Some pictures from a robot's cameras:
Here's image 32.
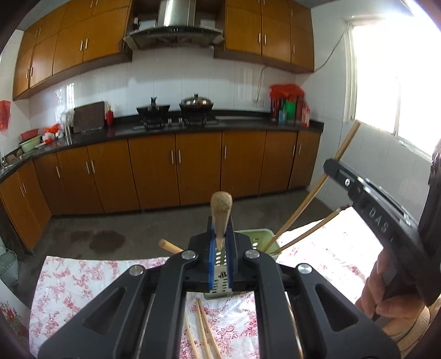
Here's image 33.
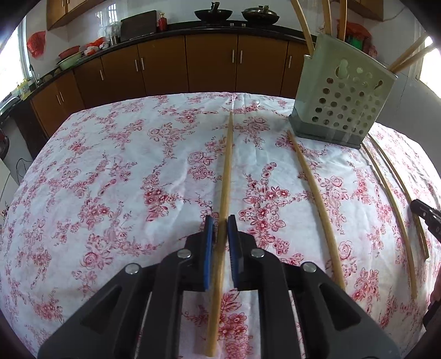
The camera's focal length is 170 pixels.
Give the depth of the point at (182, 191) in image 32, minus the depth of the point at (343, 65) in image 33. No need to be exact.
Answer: 1.4 m
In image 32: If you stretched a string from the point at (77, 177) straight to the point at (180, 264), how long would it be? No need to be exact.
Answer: 1.6 m
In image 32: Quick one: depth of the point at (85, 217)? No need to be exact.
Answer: 1.3 m
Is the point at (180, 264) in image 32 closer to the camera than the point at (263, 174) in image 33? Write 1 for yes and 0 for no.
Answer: 1
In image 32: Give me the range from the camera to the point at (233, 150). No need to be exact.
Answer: 1.4 m
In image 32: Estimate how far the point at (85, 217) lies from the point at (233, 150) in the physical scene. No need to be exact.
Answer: 1.6 m
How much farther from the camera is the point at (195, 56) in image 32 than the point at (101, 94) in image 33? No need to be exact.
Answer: 0.3 m
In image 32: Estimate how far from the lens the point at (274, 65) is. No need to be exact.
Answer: 1.6 m
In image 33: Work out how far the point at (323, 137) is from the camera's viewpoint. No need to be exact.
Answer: 0.2 m
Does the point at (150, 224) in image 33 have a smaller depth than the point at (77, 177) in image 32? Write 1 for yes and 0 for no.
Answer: 1
